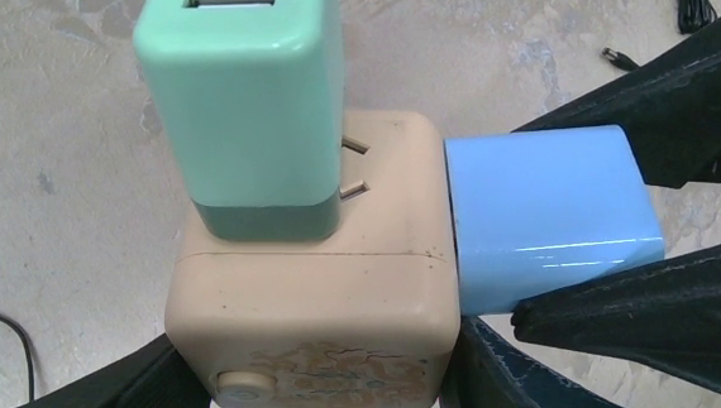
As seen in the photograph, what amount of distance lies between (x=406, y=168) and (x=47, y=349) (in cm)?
21.6

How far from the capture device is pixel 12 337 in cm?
24.3

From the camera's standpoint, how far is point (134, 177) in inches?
10.57

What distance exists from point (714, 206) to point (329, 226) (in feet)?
1.291

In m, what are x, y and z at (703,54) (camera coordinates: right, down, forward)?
(0.076, -0.033, 0.120)

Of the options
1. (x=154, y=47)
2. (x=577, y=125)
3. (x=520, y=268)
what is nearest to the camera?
(x=154, y=47)

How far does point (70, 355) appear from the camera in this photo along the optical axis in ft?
0.819

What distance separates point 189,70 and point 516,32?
0.323 meters

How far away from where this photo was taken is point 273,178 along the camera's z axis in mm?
87

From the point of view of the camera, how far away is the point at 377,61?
0.319 metres

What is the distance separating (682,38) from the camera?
0.403m

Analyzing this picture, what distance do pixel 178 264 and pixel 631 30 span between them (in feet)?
1.275

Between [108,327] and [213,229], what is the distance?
0.191 meters

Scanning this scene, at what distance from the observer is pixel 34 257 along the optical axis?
0.250 metres

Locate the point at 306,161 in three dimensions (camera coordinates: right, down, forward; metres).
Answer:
(-0.008, -0.007, 0.084)

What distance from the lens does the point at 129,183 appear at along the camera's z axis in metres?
0.268

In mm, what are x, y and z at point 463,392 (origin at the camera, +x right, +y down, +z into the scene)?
(22, 41, 115)

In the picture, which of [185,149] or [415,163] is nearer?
[185,149]

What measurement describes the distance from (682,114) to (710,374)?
61 millimetres

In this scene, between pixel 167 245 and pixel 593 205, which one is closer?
pixel 593 205

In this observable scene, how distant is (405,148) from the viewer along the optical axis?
11.8cm

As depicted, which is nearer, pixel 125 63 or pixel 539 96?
pixel 125 63

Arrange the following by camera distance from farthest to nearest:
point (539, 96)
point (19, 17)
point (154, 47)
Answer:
point (539, 96), point (19, 17), point (154, 47)
